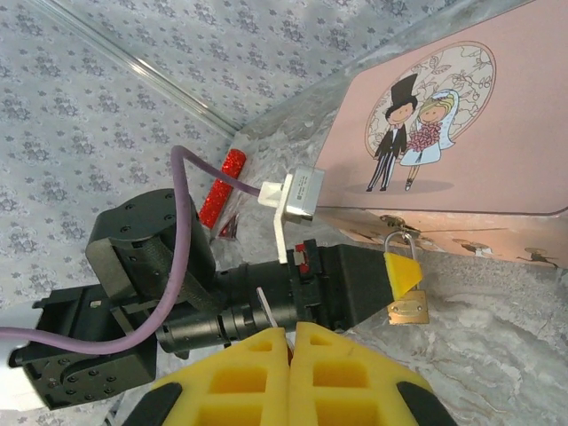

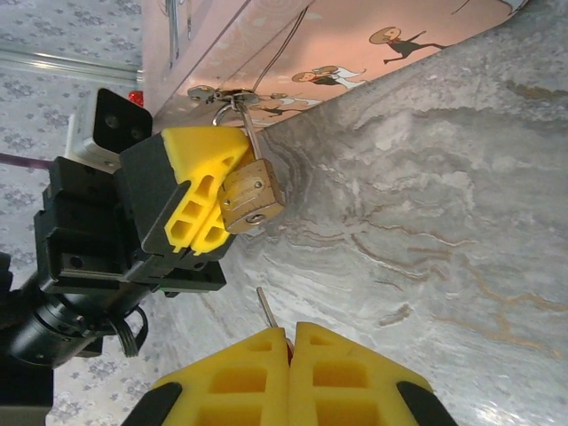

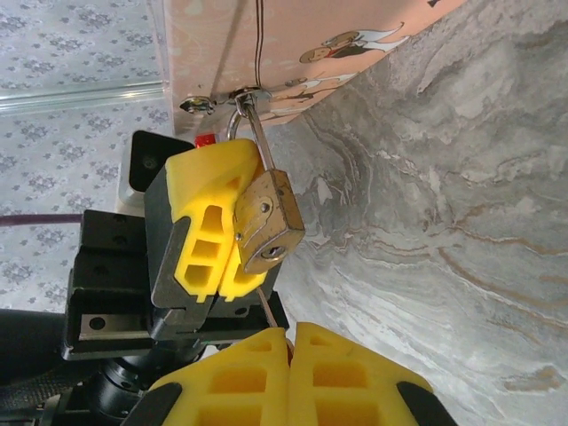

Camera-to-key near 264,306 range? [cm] About 15.9 cm from the camera.
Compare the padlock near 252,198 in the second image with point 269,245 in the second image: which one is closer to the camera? Should be the padlock near 252,198 in the second image.
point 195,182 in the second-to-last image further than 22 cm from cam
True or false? False
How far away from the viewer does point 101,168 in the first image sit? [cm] 76.6 cm from the camera.
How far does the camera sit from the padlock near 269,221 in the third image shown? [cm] That's 11.3 cm.
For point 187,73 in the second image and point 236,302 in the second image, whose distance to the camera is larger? The farther one is point 236,302 in the second image.
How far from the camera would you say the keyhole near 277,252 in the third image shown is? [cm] 11.9 cm, roughly.
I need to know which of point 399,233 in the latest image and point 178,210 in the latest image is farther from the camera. The farther one is point 399,233 in the latest image.
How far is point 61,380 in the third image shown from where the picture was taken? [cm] Point 61,380 in the third image shown sits about 18.1 cm away.
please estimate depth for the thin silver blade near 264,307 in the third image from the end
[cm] It's roughly 23.6 cm from the lens.
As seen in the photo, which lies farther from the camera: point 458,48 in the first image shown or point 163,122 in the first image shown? Point 163,122 in the first image shown, I'd say.
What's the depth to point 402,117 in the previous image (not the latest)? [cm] Point 402,117 in the previous image (not the latest) sits about 16.6 cm away.
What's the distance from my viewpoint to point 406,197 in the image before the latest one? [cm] That's 16.6 cm.
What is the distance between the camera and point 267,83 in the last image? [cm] Depth: 13.5 cm.
